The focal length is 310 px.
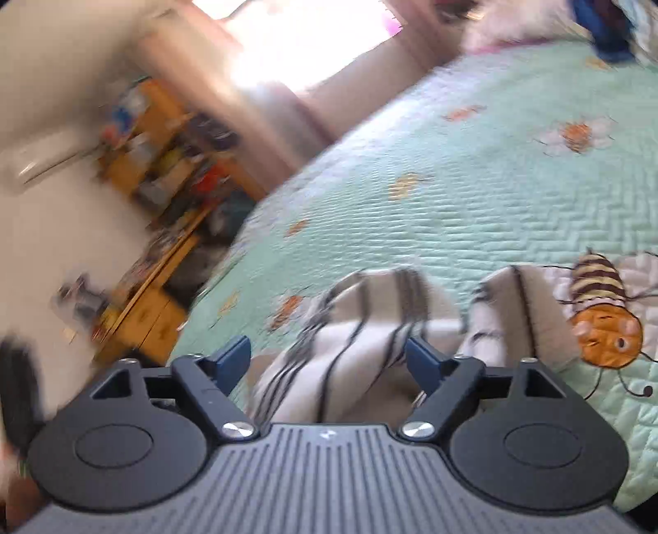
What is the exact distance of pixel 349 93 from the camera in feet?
7.836

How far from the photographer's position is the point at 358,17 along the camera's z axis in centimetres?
213.3

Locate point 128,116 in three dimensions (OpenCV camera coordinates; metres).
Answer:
(-1.829, -1.348, 2.061)

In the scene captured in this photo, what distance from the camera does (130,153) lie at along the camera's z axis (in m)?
2.294

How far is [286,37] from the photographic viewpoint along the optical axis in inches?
90.09

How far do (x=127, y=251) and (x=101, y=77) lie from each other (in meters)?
1.912

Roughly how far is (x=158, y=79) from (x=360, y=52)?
1903 mm

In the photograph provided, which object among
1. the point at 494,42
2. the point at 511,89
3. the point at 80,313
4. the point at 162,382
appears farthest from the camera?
the point at 80,313

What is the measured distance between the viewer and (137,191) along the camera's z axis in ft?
8.348

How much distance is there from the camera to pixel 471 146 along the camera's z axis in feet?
1.713

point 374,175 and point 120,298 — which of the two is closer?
point 374,175

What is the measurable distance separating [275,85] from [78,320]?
2.472m

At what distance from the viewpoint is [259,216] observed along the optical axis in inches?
63.51

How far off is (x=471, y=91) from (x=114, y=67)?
10.941 ft

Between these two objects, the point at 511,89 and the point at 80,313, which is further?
the point at 80,313

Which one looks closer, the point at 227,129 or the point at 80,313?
the point at 80,313

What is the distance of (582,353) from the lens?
168mm

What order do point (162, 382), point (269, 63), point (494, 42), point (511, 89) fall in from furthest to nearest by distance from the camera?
point (269, 63) → point (494, 42) → point (511, 89) → point (162, 382)

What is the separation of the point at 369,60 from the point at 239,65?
44.83 inches

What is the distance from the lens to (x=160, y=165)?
2.441m

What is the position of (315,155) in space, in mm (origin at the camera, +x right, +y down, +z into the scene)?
(-148, -970, 2587)

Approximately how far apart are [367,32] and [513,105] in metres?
2.505

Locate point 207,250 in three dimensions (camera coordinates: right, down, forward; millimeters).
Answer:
(-1184, -144, 2745)
